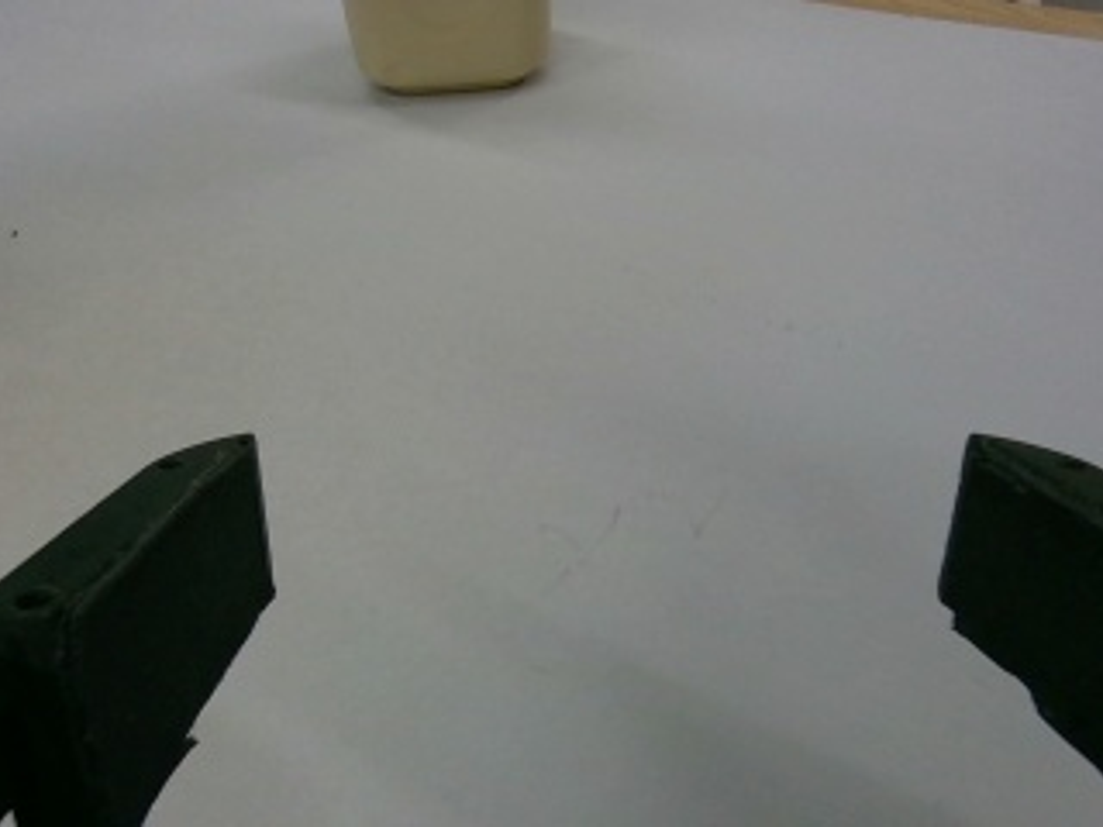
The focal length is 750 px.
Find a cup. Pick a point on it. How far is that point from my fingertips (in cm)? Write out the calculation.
Where the fingertips would meet: at (595, 456), depth ≈ 11.2 cm
Cup: at (446, 43), depth ≈ 29.1 cm
Ahead = object depth - fingertip depth = 29.1 - 11.2 = 17.9 cm
Right of the fingertips ≈ -4.4 cm
Down from the fingertips ≈ -15.1 cm
Straight-line distance = sqrt(ahead^2 + right^2 + down^2) = sqrt(17.9^2 + (-4.4)^2 + (-15.1)^2) = 23.8 cm
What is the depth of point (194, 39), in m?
0.372
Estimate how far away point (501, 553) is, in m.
0.164
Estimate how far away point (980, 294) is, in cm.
21.2
